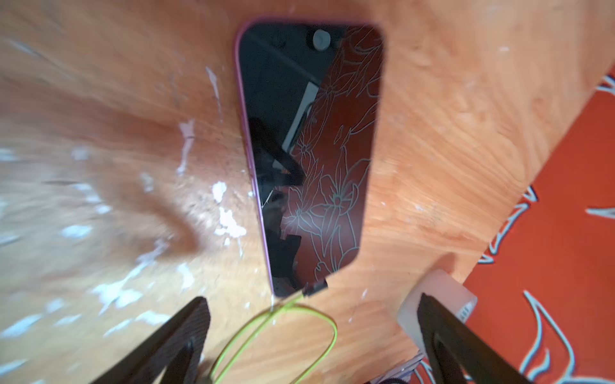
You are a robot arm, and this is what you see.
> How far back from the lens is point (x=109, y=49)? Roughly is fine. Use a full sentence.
The camera sees point (x=109, y=49) at a depth of 0.07 meters.
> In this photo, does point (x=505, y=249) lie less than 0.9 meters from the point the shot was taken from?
Yes.
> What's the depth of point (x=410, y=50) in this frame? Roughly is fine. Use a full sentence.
Point (x=410, y=50) has a depth from the camera of 0.12 meters.
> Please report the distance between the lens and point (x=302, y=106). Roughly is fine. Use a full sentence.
From where the picture was taken, point (x=302, y=106) is about 0.11 meters away.
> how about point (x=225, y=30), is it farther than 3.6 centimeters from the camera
Yes.
